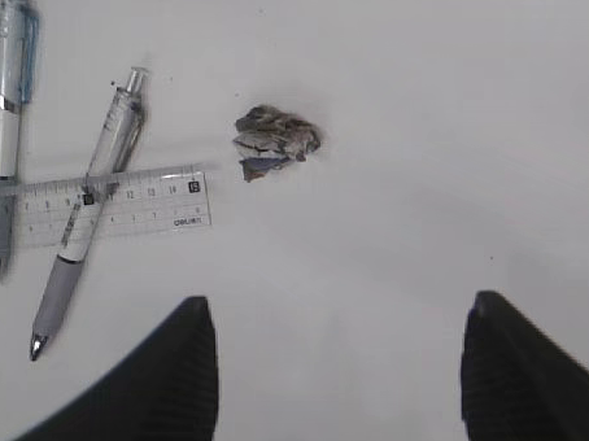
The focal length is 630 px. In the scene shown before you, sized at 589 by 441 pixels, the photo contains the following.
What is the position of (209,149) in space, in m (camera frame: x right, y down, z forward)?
(-0.040, -0.033, 0.299)

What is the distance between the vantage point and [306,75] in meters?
0.285

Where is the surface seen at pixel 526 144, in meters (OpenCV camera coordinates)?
(0.101, -0.033, 0.271)

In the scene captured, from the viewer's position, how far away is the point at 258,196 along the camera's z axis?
29.8 cm

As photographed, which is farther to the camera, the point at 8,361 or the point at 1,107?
the point at 8,361

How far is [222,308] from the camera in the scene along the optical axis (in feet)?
1.019

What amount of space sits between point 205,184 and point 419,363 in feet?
0.424

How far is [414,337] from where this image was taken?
29.5cm

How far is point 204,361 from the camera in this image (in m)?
0.111

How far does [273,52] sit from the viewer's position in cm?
28.6

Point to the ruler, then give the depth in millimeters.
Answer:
(158, 202), 297 millimeters

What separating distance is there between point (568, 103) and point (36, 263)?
26.0cm

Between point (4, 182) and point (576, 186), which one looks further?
point (4, 182)

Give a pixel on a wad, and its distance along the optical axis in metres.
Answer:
(275, 140), 0.274 metres

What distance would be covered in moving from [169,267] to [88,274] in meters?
0.040

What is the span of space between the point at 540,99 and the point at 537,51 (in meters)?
0.021

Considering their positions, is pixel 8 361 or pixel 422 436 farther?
pixel 8 361

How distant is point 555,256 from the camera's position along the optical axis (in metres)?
0.276

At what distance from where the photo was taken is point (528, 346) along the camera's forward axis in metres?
0.094
